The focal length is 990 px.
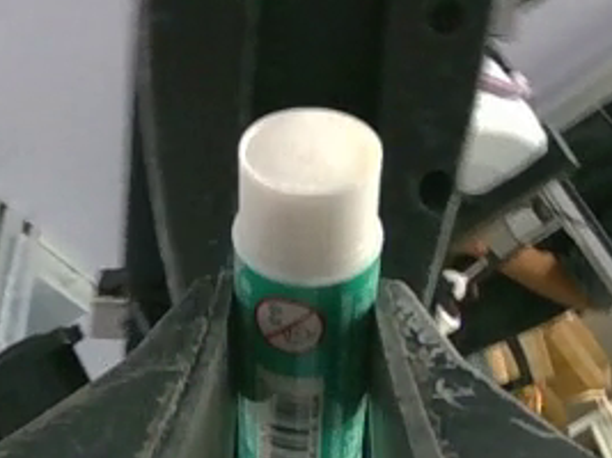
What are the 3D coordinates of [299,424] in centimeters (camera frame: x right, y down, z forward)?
(-0.1, 2.7, 14.0)

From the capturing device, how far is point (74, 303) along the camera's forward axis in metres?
0.906

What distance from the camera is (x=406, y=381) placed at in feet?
0.336

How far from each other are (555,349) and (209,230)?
340.0 cm

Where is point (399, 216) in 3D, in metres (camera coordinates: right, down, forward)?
(0.017, -0.002, 0.182)

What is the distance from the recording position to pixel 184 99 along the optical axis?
0.592ft

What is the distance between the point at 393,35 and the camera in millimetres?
183

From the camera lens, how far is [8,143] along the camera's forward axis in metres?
0.869

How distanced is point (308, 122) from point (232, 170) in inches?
2.24

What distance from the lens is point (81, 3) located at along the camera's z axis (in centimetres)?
79.9

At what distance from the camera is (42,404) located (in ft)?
1.893

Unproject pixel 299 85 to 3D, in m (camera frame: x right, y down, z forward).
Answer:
(-0.001, -0.029, 0.196)

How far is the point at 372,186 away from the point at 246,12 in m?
0.072

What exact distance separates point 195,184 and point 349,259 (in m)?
0.064

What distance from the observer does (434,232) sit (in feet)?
0.597

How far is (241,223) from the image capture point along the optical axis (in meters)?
0.122

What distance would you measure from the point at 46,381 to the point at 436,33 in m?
0.451

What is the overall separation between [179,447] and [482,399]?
0.030 metres
